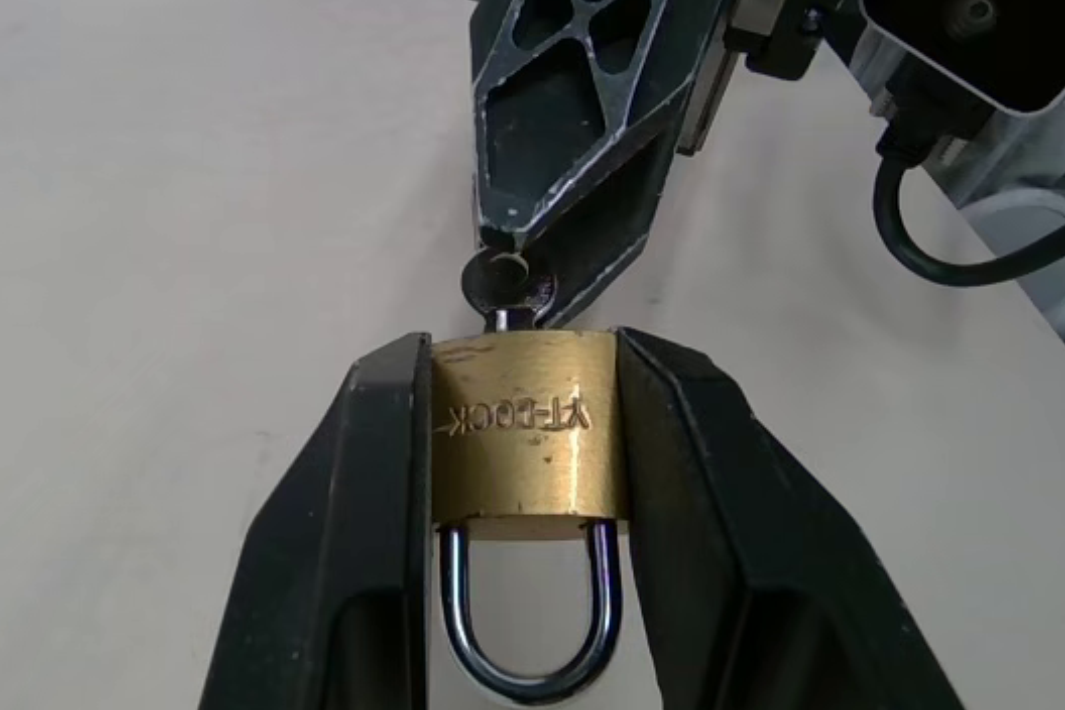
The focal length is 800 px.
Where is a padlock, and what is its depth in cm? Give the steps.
Location: (525, 448)
Edges: (530, 331), (530, 704)
Span in pixels = 704 - 331 = 373 px
Actual span ≈ 4.3 cm
Depth = focal length × actual span / span in pixels = 800 × 4.3 / 373 = 9.2 cm
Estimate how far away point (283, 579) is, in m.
0.065
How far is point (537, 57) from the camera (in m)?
0.097
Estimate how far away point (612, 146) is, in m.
0.093
